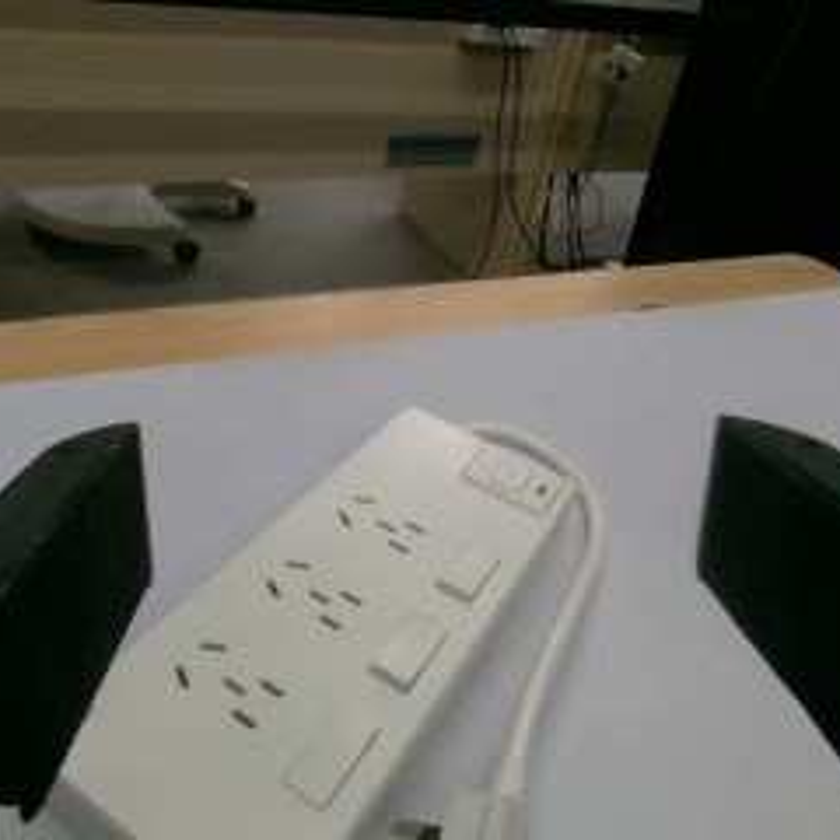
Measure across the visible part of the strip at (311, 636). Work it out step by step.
Physical span ≈ 8.4 cm
Opposite edges: (218, 575), (432, 715)
Apparent span = √((432 - 218)² + (715 - 575)²) = 256 px
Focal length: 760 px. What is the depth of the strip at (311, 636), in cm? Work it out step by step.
Depth = focal length × physical span / apparent span = 760 × 8.4 / 256 = 24.9 cm
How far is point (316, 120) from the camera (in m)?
1.433
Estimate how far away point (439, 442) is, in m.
0.334
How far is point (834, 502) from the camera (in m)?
0.078
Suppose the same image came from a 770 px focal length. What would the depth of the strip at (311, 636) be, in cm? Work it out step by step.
Depth = focal length × physical span / apparent span = 770 × 8.4 / 256 = 25.3 cm
